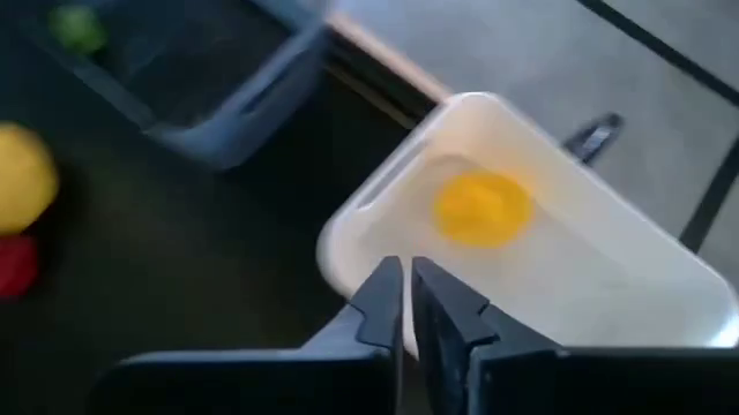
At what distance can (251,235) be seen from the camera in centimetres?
26.7

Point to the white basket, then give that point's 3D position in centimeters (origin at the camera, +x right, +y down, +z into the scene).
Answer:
(624,289), at (14.7, 4.8, 22.1)

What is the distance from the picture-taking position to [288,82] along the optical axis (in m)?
0.235

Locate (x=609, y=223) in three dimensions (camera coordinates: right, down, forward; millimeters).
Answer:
(136, 8, 217)

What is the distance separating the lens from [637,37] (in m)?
1.392

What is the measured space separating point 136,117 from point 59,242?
0.103 meters

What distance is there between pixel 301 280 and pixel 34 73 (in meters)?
0.259

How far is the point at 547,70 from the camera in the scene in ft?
4.328

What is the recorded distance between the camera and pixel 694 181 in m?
1.257

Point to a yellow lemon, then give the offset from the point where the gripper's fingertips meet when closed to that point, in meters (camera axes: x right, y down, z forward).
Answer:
(484, 208), offset (0.056, -0.019, 0.121)

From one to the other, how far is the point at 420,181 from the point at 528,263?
8.4 centimetres

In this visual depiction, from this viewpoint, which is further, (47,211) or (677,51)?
(677,51)

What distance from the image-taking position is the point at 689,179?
125.8cm

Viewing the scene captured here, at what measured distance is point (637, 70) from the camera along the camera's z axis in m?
1.354

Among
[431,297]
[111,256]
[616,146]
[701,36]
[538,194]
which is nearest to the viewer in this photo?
[431,297]

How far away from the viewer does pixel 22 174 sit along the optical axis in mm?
225

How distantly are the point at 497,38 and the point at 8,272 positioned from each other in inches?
56.81

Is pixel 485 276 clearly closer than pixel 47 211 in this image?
Yes

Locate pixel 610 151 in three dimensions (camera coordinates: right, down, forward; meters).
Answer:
(0.794, -0.195, 1.261)
